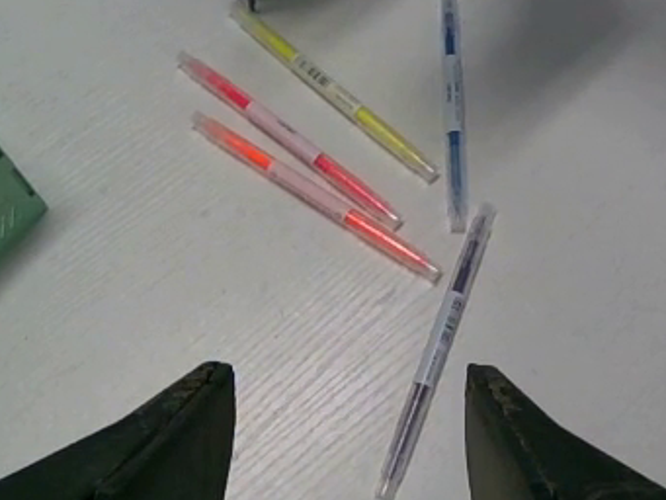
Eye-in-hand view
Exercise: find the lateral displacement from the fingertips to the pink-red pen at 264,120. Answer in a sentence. Measured sideways from the fingers, the position of the pink-red pen at 264,120 is 2.1 in to the left.
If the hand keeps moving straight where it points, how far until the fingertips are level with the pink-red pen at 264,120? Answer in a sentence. The along-axis distance from the fingertips to the pink-red pen at 264,120 works out to 9.6 in.
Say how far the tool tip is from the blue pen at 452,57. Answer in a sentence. The straight-line distance between the gripper tips and the blue pen at 452,57 is 12.2 in.
